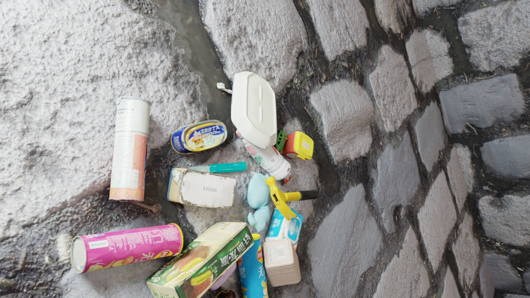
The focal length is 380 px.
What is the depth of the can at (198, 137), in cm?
95.3
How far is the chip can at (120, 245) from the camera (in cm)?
77.1
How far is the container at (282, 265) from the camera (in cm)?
104.5
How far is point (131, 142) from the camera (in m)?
0.762
